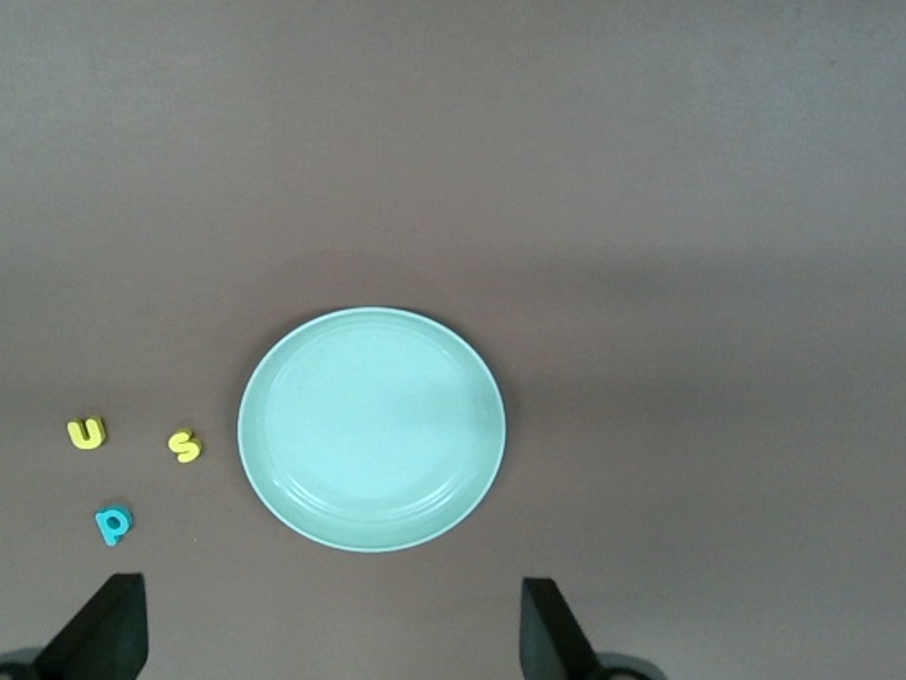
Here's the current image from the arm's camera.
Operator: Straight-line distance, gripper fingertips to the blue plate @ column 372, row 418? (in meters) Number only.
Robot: 0.326
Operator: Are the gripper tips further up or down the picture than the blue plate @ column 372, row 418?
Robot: down
